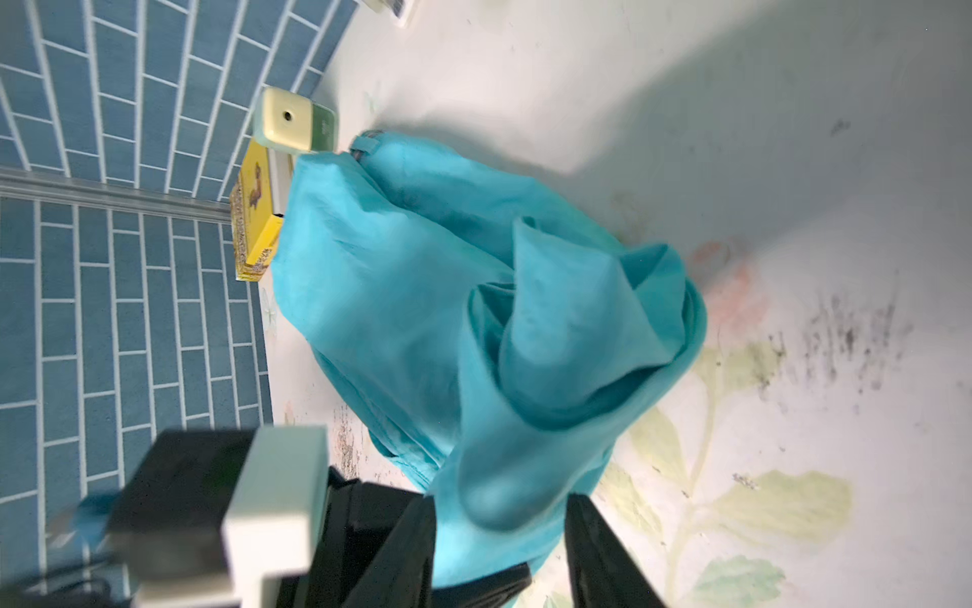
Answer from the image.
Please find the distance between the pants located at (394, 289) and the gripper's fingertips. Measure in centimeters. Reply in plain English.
I'd put it at 18.6 centimetres.
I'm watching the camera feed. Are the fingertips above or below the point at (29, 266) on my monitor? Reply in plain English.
The fingertips appear below the point at (29, 266) in the 2D image.
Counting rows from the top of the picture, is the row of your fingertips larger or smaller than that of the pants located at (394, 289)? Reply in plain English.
The row number is larger for the fingertips.
